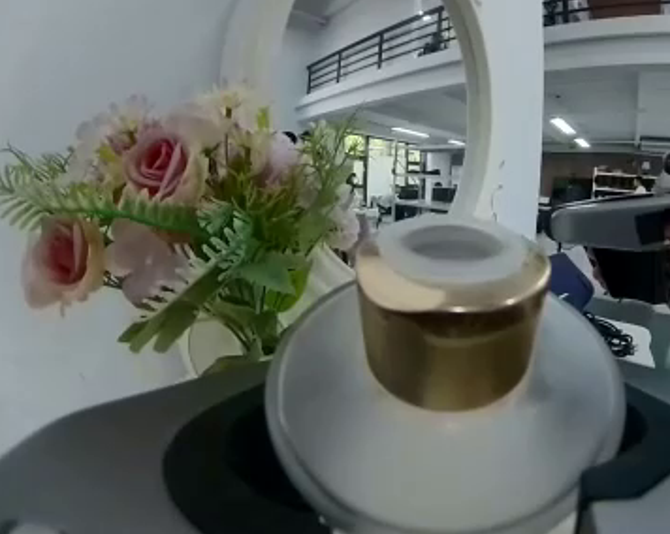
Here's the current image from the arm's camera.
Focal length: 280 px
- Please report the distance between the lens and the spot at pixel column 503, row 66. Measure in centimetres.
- The depth is 48.8cm.
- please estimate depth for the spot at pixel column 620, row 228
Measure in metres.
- I'd say 0.111m.
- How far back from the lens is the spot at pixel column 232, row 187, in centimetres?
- 15.3cm from the camera.
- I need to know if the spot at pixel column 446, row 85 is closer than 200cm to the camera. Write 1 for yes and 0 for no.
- 0
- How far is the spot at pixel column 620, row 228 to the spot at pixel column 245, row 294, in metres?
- I'd say 0.248m.
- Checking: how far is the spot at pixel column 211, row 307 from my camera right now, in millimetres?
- Around 181mm.
